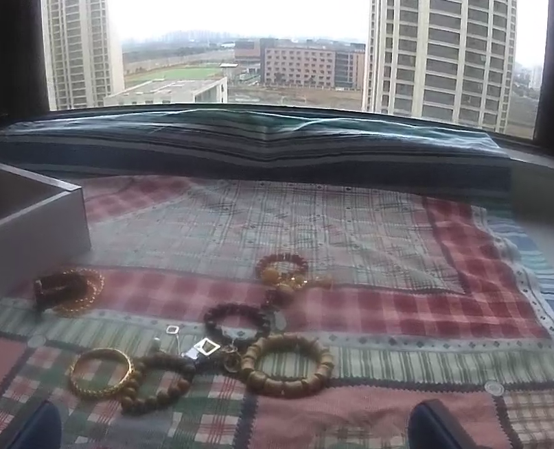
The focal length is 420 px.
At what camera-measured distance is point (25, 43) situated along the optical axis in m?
0.889

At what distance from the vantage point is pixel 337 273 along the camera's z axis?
0.544 meters

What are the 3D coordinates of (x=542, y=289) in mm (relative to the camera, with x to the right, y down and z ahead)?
(397, 83, 530)

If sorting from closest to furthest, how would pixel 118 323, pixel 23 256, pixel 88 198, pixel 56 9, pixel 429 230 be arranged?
pixel 118 323, pixel 23 256, pixel 429 230, pixel 88 198, pixel 56 9

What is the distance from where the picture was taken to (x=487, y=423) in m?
0.324

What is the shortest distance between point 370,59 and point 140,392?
83.6 cm

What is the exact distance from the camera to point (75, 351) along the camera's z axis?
0.387 meters

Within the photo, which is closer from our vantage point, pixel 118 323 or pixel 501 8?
pixel 118 323

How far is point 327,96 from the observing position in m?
0.939

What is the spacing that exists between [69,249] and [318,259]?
1.160ft

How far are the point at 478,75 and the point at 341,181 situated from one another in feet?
1.492

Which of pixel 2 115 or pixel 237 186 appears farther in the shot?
pixel 2 115

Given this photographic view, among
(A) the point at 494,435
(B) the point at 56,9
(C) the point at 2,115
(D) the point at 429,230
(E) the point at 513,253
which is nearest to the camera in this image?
(A) the point at 494,435

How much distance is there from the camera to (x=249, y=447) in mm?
301

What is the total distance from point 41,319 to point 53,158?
1.828 ft

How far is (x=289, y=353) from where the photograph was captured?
410 millimetres

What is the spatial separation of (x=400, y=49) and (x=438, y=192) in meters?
0.345

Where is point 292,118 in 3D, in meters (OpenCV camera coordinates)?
(0.034, -0.215, 0.836)

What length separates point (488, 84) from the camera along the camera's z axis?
88.3 cm

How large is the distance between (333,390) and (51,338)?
0.302 m

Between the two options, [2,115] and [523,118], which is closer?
[523,118]

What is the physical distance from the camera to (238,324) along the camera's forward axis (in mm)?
449

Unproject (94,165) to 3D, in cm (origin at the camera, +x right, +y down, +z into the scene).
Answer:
(-39.3, -13.7, 85.5)
